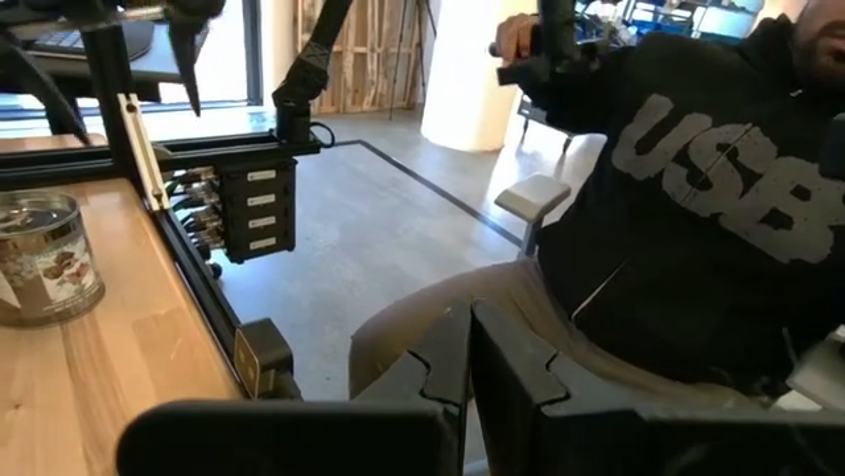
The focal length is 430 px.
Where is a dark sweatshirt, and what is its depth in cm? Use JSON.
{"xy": [700, 226], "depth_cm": 59.3}
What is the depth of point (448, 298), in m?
0.773
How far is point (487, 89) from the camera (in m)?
3.178
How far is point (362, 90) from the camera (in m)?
3.670
